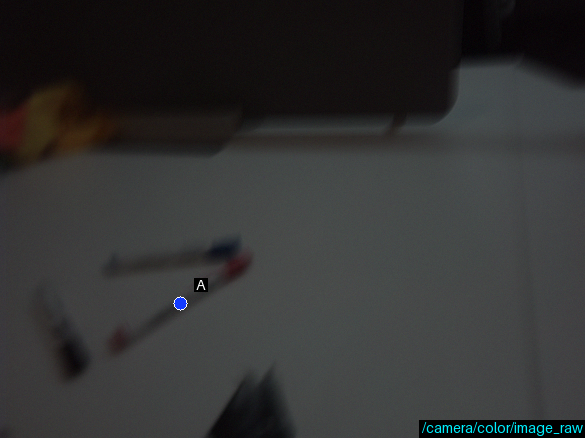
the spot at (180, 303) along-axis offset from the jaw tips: 22.0 cm.
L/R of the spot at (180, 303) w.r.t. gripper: Left.
